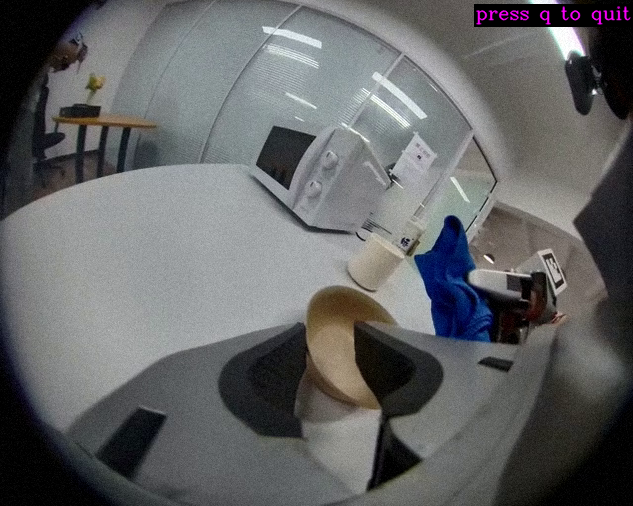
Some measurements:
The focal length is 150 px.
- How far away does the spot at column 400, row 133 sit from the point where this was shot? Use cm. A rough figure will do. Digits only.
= 100
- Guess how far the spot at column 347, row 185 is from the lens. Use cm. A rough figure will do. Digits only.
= 34
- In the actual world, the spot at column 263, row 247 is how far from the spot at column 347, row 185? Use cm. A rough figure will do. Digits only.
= 25
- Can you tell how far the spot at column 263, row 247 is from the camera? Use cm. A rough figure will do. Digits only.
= 23
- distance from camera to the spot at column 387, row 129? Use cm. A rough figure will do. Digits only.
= 99
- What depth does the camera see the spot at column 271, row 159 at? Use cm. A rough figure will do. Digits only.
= 43
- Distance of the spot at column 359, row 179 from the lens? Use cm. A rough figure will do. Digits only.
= 35
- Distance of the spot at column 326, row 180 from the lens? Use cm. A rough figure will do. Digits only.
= 32
